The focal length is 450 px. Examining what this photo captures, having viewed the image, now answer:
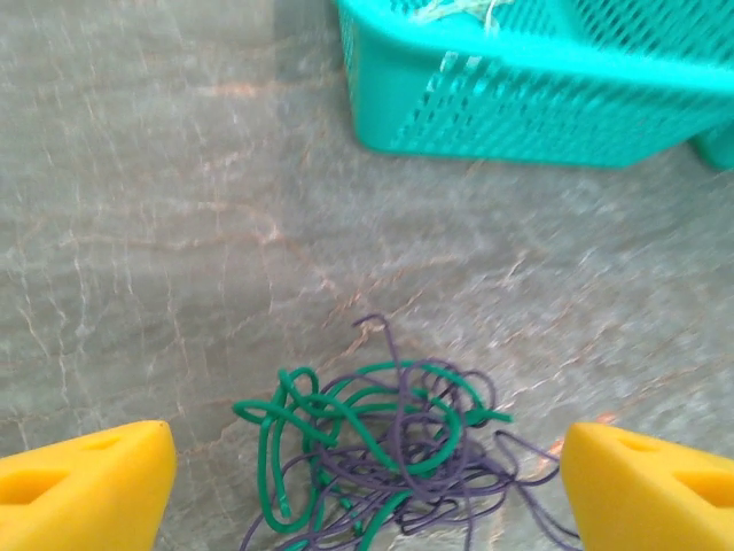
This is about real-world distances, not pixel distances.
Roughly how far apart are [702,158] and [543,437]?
0.880 ft

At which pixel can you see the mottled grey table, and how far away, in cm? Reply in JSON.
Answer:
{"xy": [172, 173], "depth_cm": 23.1}

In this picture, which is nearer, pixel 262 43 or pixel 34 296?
pixel 34 296

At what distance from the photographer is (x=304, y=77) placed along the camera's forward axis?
281 millimetres

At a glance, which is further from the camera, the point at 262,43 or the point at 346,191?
the point at 262,43

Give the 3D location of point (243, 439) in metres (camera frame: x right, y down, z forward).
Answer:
(-0.049, 0.067, 0.185)

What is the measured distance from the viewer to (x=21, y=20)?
0.825 ft

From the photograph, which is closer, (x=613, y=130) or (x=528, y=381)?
(x=528, y=381)

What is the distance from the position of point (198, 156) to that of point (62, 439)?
0.15 metres

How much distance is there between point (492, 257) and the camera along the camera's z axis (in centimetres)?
25.4

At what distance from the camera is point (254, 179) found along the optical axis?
0.790 ft

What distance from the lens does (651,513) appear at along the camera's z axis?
67 millimetres

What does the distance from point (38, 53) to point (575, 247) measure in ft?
1.06

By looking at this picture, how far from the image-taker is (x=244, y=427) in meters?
0.19

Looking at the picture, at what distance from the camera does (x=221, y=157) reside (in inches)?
9.53

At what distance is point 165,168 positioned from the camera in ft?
0.76

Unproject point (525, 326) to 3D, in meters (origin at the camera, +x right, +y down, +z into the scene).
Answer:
(0.087, 0.027, 0.239)
